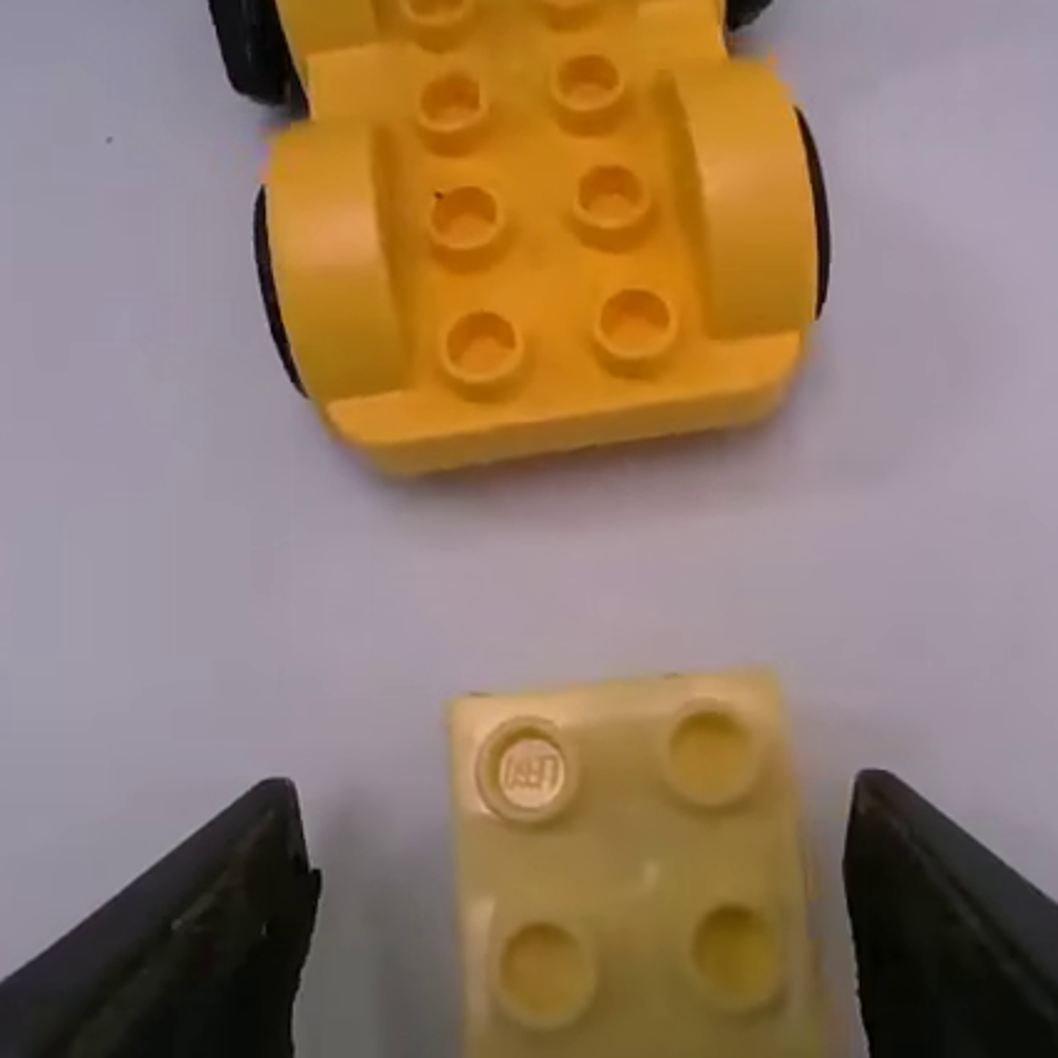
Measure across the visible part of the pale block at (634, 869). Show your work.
Actual size ~ 3.2 cm
Opposite edges: (457, 878), (809, 861)
Size in the image = sqrt((809 - 457)**2 + (878 - 861)**2) = 352 px
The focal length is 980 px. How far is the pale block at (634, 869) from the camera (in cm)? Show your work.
Distance = focal length * actual size / size in the image = 980 * 3.2 / 352 = 8.9 cm
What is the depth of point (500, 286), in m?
0.110
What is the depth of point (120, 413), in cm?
12.9
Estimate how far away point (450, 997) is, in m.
0.103
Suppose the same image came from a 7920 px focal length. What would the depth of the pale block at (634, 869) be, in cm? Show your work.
Distance = focal length * actual size / size in the image = 7920 * 3.2 / 352 = 72.0 cm
